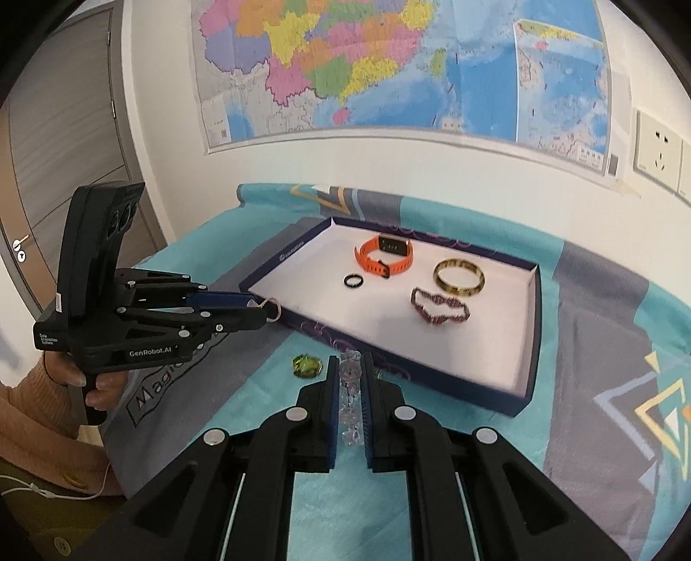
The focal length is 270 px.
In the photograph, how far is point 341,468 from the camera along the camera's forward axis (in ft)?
0.508

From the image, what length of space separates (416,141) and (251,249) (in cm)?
30.3

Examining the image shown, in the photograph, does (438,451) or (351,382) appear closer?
(438,451)

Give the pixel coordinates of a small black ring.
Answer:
(353, 282)

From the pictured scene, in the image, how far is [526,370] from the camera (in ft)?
0.585

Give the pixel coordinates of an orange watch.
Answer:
(384,257)

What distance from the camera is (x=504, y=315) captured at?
9.43 inches

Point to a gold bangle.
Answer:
[459, 276]

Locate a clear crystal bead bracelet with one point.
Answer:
(350,389)

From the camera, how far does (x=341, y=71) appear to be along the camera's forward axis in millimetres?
309

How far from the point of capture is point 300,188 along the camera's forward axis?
485 millimetres

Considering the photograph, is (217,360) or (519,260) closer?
(217,360)

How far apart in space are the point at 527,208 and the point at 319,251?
0.989ft

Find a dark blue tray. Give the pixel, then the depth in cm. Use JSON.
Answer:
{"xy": [529, 341], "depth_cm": 20.2}

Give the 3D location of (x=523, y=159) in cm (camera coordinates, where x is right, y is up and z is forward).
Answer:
(23.0, 18.2, 25.4)

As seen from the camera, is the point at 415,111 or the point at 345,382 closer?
the point at 345,382

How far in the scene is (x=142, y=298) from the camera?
164 mm

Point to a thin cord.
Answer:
(273,309)

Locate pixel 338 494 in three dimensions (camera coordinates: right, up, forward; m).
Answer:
(-0.006, -0.130, 0.140)

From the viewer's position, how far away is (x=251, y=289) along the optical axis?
0.948 feet

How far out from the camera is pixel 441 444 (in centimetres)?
6.4

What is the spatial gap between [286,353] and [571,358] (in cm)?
28.1

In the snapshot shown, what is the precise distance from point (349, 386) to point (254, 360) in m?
0.148
